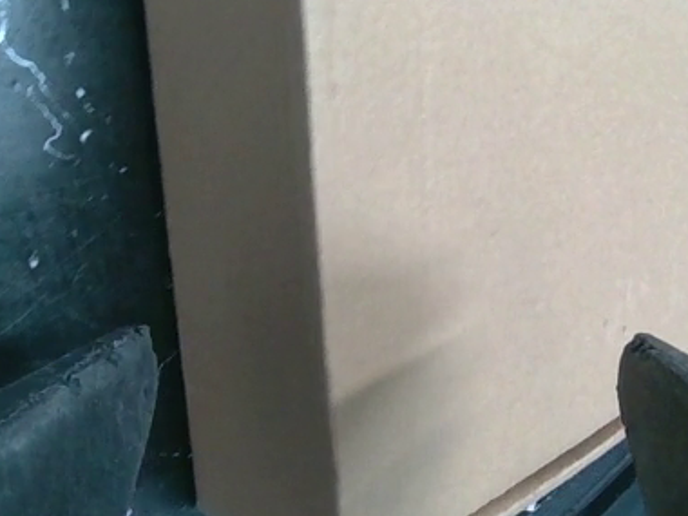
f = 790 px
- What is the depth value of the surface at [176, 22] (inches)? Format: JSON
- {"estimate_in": 6.5}
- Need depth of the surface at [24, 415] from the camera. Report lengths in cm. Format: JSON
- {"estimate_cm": 10.3}
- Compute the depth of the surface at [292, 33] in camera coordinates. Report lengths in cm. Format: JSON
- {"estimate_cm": 14.2}
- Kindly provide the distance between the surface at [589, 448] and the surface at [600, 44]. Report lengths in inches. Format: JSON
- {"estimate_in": 4.4}
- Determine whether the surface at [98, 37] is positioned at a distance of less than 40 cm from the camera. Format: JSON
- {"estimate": true}
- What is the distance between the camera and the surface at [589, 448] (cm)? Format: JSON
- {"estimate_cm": 21.8}
